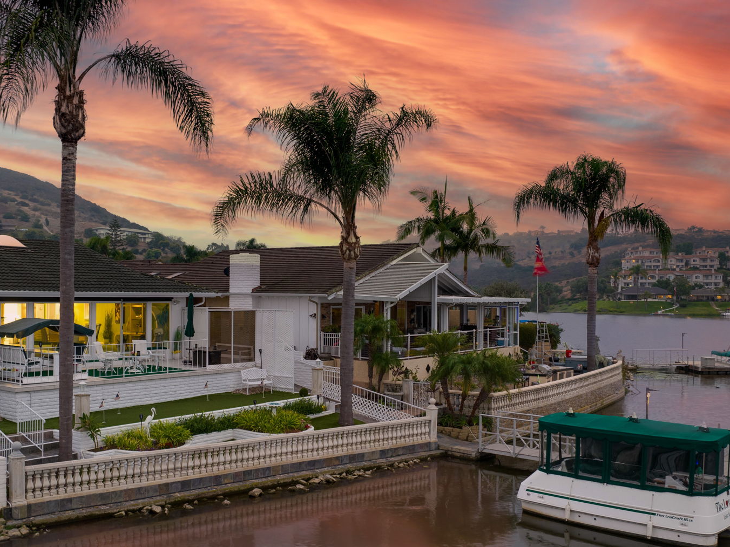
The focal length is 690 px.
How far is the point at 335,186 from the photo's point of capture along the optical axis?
78.6ft

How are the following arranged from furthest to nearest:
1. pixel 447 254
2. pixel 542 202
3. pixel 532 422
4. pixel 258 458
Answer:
1. pixel 447 254
2. pixel 542 202
3. pixel 532 422
4. pixel 258 458

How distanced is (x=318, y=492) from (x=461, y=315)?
25850mm

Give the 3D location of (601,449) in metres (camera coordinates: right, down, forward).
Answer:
(6.05, 4.52, 17.85)

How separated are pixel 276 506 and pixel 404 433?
6802 mm

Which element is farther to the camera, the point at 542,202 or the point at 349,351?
the point at 542,202

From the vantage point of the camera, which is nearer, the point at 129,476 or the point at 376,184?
the point at 129,476

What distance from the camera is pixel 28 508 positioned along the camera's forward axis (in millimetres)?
15225

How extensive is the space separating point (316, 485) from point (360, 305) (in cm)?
1681

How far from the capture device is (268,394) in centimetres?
2824

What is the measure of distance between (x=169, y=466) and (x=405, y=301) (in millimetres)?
22080

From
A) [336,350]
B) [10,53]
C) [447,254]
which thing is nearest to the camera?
[10,53]

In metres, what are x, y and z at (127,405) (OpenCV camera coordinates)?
(-8.49, 4.72, 23.98)

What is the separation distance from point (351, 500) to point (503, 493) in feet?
15.5

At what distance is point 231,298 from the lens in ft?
109

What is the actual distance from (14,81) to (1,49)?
31.8 inches

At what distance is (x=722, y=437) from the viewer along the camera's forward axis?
16792 millimetres

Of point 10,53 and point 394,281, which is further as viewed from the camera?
point 394,281

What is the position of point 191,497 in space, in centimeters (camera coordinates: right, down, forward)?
(-463, 597, 1789)

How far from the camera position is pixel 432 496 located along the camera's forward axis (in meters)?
19.8

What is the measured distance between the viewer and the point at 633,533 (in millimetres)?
16732

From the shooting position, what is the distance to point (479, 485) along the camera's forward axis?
2122 cm

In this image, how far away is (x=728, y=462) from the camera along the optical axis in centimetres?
1715
